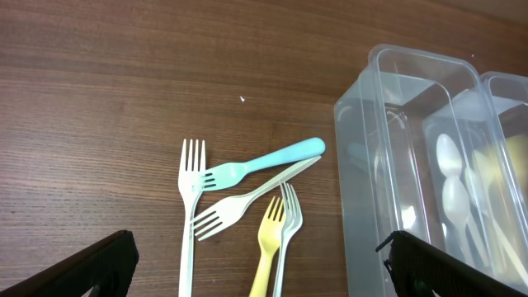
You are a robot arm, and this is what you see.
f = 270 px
Looking at this photo, which side of the yellow fork at (272, 223) holds the white fork at (190, 186), left or right?

Left

Which direction, right or left, in the image should the yellow fork at (272, 223) be carried to place it onto the white fork at (190, 186)?

Left

